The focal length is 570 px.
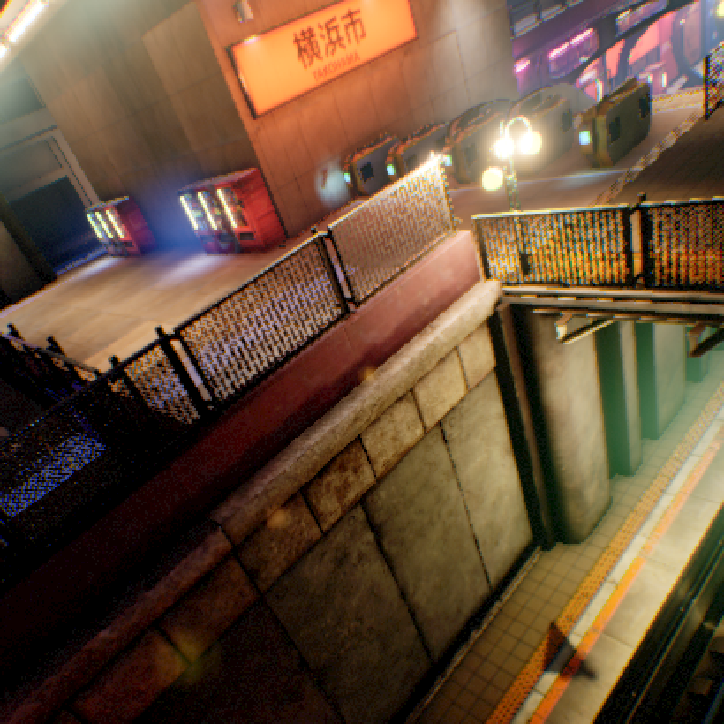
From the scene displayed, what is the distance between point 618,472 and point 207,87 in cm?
1415

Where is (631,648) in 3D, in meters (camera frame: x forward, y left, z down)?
(9.86, -4.83, 5.20)

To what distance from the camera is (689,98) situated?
15.0 m

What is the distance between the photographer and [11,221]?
23.6m

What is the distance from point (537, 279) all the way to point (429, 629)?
6.45 m

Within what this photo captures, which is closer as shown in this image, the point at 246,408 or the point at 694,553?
the point at 246,408

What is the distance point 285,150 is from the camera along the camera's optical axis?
1634 centimetres

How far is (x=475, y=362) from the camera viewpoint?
9794 millimetres

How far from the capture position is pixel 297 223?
16.9 m

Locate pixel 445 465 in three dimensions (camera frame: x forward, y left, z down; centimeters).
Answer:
(969, -143, 183)

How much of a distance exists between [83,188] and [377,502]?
34.5 m

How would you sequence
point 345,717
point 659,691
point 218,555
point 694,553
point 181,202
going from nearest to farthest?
point 218,555, point 345,717, point 659,691, point 694,553, point 181,202

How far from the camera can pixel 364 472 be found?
824 cm

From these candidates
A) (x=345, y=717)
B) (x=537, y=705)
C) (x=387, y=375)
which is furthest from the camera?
(x=537, y=705)

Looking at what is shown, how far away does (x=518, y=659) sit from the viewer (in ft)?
33.6

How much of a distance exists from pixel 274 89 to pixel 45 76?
11351 millimetres

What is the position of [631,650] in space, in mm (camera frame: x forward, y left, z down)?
(9830, -4822, 5216)

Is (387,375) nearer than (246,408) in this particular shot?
No

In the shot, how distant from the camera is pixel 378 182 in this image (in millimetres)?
17983

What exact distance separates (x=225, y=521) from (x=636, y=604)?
845 centimetres

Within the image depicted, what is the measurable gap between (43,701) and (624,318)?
8.76 metres

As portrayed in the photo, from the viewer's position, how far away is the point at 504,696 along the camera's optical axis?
31.8 ft
